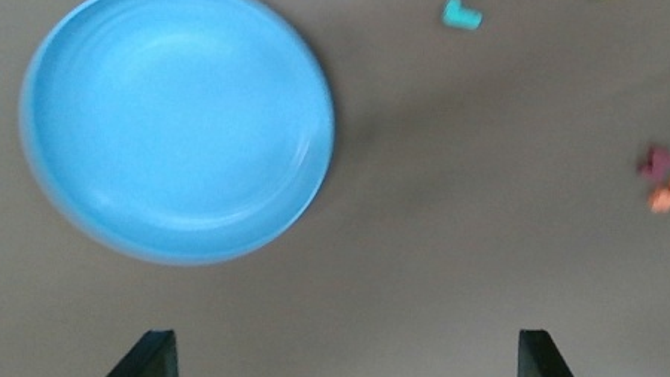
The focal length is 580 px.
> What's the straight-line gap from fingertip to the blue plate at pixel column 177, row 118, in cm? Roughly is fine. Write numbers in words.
Twenty-eight centimetres.
